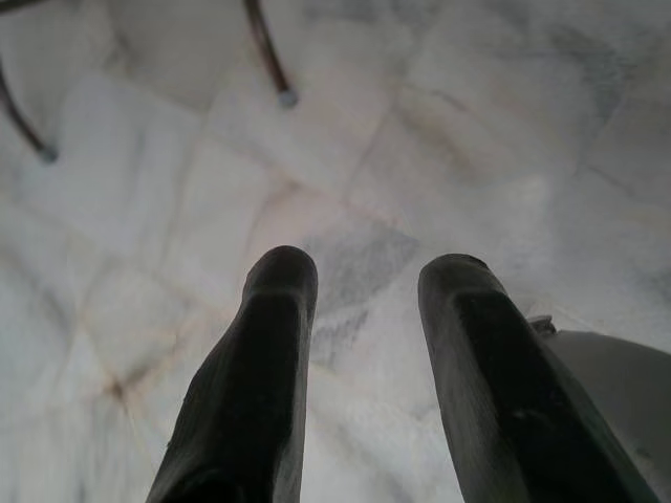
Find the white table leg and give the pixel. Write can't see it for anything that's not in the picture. can't see it
Does this frame include the floor? Answer yes or no. Yes
